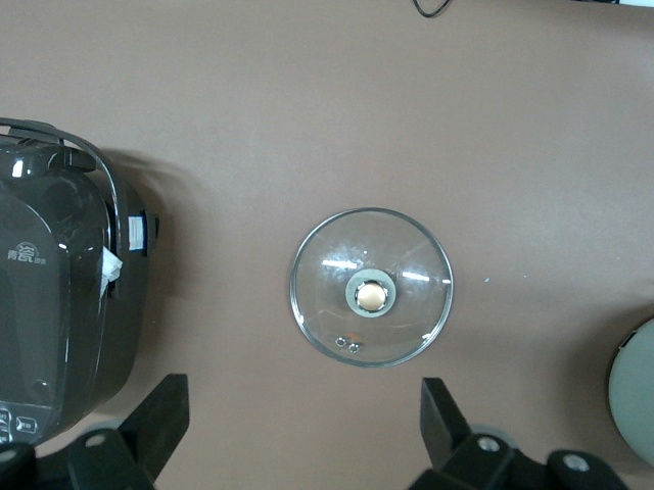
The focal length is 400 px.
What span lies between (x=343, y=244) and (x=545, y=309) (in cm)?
31.3

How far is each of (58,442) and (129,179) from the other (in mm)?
448

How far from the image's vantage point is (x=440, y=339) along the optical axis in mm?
595

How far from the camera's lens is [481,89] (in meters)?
0.566

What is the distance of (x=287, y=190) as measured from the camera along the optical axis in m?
0.593

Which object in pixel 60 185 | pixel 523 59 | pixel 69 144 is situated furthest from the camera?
pixel 69 144

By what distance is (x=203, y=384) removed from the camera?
0.623 metres

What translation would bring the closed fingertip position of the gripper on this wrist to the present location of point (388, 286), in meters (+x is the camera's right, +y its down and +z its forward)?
(0.092, -0.011, 0.390)

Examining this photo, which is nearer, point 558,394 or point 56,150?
point 56,150

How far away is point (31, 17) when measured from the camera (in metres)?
0.596

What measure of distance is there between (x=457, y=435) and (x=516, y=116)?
563 millimetres

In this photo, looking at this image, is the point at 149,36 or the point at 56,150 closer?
the point at 56,150

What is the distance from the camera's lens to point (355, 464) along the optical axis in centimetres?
61.6

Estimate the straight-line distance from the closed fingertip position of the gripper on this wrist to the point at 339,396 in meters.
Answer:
0.476

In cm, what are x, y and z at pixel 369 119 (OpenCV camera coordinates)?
(5.7, -18.9, 57.8)

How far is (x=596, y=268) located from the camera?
1.883 feet

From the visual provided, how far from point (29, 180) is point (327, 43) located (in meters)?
0.423

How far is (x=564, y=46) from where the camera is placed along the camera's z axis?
1.822ft

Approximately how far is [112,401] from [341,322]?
395 millimetres

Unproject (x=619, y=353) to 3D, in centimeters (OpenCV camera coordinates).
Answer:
(41.1, 14.8, 55.7)

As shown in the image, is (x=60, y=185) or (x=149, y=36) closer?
(x=60, y=185)

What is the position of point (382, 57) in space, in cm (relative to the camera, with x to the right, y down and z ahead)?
(7.6, -27.8, 57.1)

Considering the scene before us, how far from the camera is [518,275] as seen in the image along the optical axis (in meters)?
0.581

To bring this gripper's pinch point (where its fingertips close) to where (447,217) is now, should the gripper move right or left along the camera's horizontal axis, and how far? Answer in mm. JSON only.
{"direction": "right", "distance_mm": 182}

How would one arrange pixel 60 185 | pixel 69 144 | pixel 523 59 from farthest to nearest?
pixel 69 144 → pixel 523 59 → pixel 60 185

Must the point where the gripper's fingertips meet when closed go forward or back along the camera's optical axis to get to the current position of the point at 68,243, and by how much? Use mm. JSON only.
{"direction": "forward", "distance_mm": 274}

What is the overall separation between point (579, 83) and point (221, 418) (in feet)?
2.404
